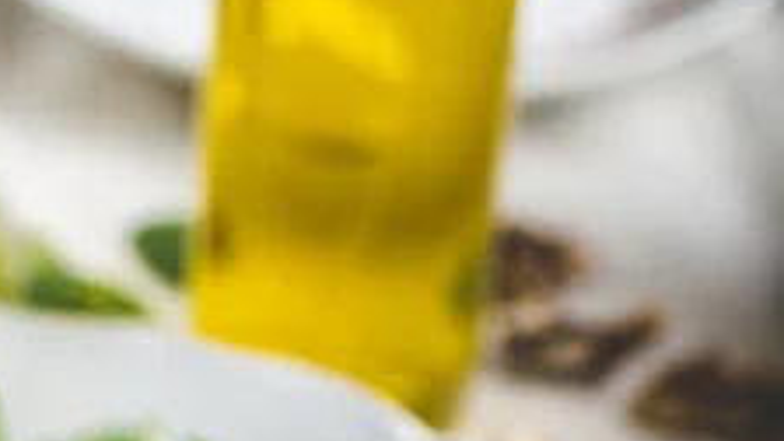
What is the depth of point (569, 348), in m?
0.857
